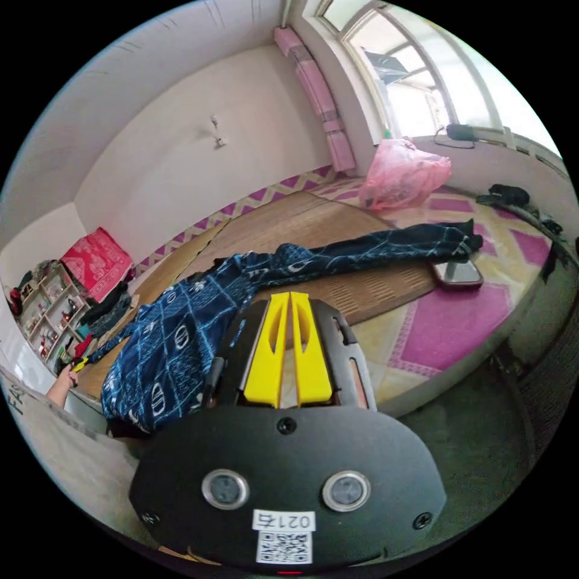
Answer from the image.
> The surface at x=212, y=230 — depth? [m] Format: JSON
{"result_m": 1.71}
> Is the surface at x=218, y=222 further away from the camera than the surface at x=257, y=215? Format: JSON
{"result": true}
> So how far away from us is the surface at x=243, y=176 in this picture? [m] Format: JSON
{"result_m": 1.66}
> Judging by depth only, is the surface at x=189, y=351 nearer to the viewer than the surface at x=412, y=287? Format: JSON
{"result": false}
